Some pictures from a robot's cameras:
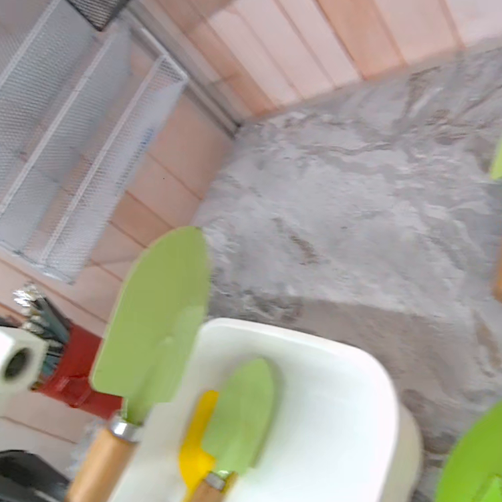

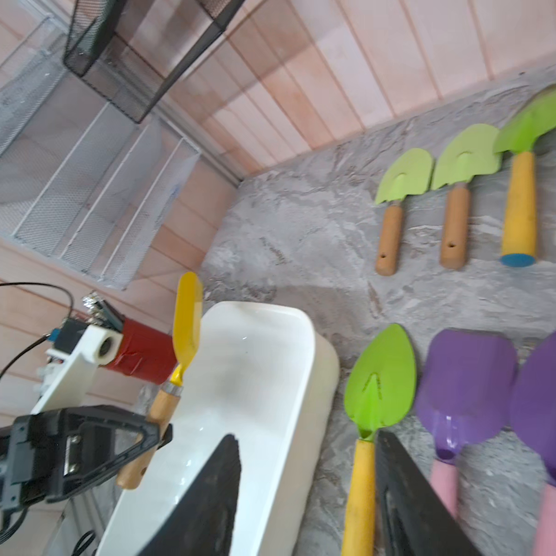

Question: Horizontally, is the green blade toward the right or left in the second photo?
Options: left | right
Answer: right

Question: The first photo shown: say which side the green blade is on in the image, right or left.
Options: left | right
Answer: left

